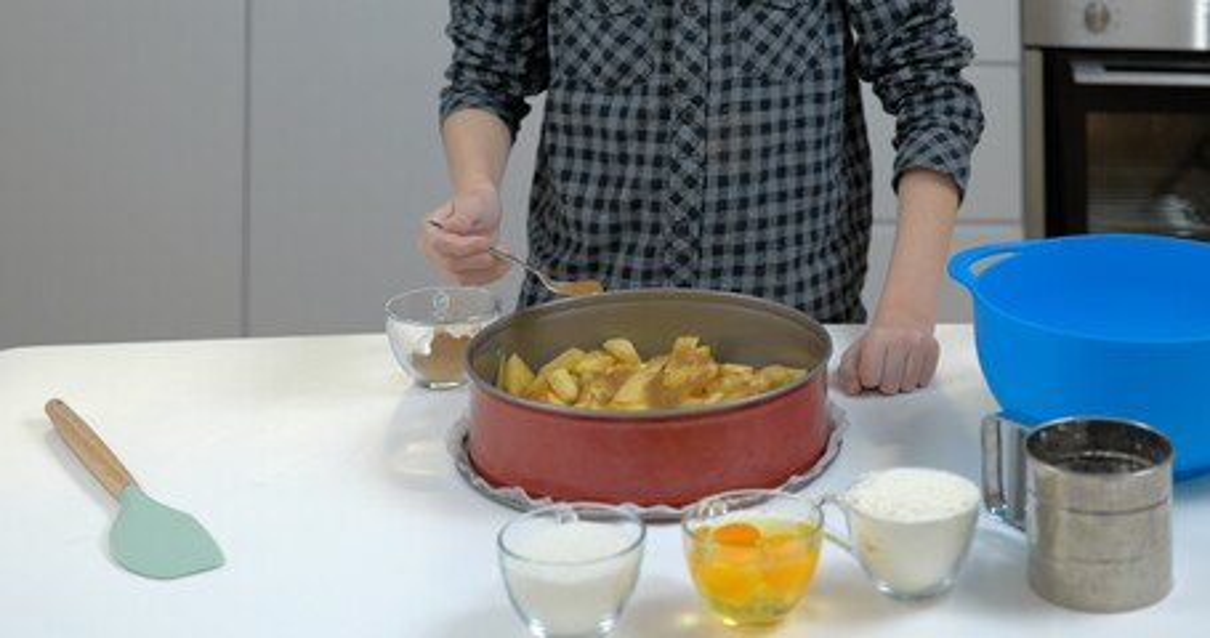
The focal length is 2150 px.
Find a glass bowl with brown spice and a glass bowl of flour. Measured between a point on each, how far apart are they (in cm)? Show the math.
Glass bowl with brown spice: pixel (437, 330), depth ~ 171.3 cm
Glass bowl of flour: pixel (910, 527), depth ~ 132.8 cm
Difference across the image ~ 34.3 cm
Depth difference = 171.3 - 132.8 = 38.5 cm
Straight-line distance = sqrt(difference across the image**2 + depth difference**2) = sqrt(34.3**2 + 38.5**2) = 51.6 cm
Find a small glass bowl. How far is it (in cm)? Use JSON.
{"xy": [753, 554], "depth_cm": 131.2}
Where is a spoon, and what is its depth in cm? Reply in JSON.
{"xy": [543, 277], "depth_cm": 171.2}
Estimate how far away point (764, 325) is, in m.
1.651
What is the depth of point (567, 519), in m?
1.378
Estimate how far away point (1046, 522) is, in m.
1.346
